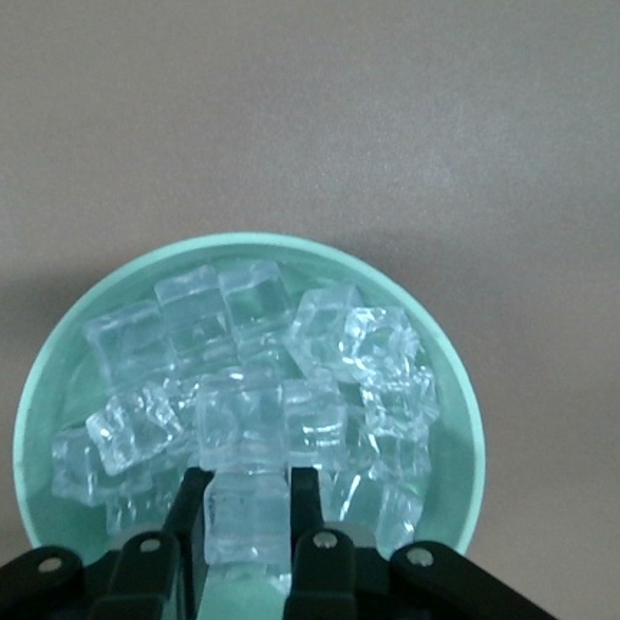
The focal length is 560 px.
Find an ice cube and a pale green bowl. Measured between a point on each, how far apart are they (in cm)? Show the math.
Ice cube: at (195, 319), depth ≈ 16.8 cm
Pale green bowl: at (237, 609), depth ≈ 18.0 cm
Offset across the image ≈ 9.6 cm
Depth offset = 18.0 − 16.8 = 1.2 cm
Distance = √(offset across the image² + depth offset²) = √(9.6² + 1.2²) = 9.7 cm
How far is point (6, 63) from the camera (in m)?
0.20
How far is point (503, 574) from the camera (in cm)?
22.1
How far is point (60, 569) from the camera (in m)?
0.11
